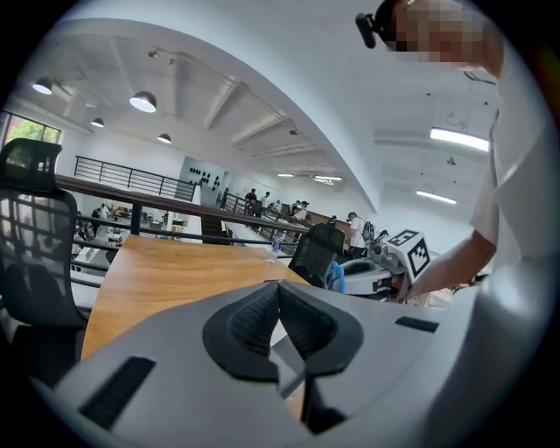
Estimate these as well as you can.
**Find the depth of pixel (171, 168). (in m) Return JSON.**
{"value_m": 4.235}

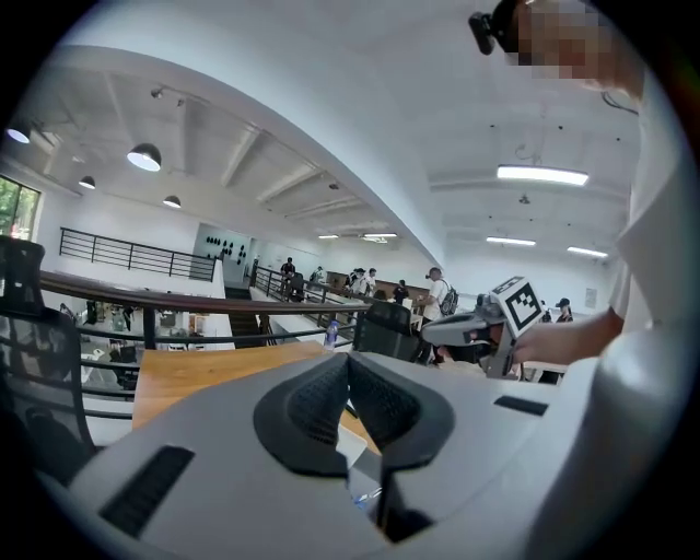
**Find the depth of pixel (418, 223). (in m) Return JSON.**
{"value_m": 2.720}

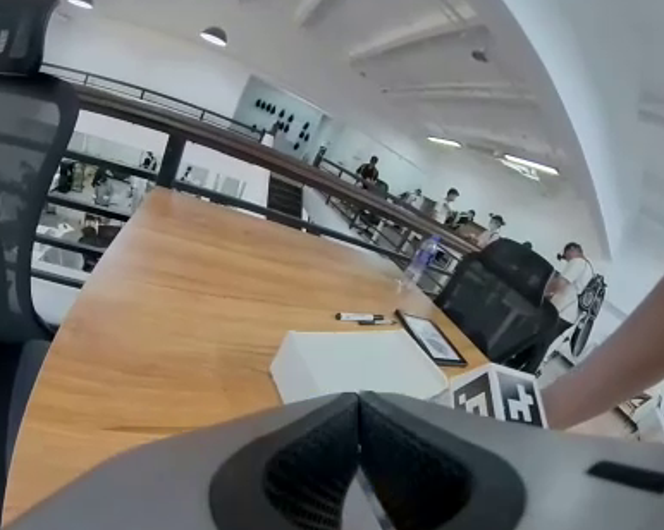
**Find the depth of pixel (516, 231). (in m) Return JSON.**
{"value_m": 4.526}

